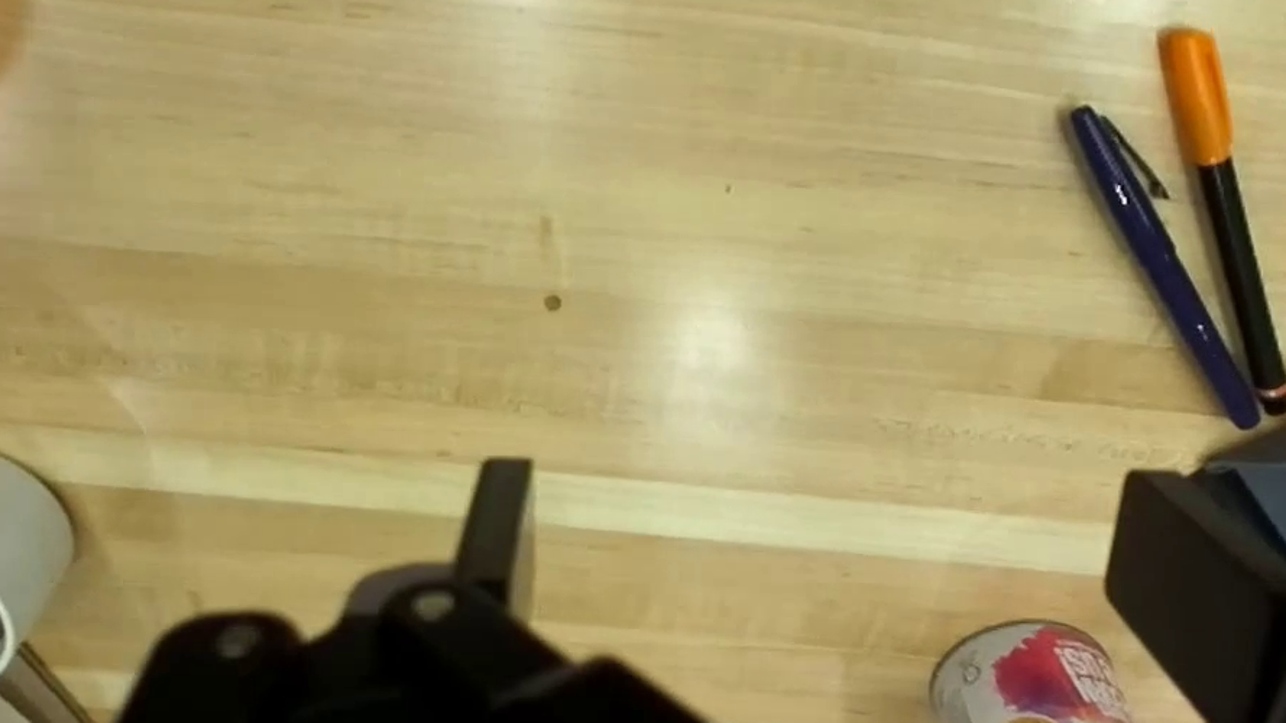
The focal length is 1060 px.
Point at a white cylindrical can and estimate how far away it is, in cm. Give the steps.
Location: (1029, 689)
Endpoints: (929, 679), (1122, 693)
Size in pixels = sqrt((1122 - 929)^2 + (693 - 679)^2) = 194 px
Actual size ≈ 7.4 cm
Distance from the camera = focal length * actual size / size in pixels = 1060 * 7.4 / 194 = 40.4 cm
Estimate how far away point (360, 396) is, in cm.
38.8
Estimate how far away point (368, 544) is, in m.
0.426
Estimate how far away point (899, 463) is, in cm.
39.6
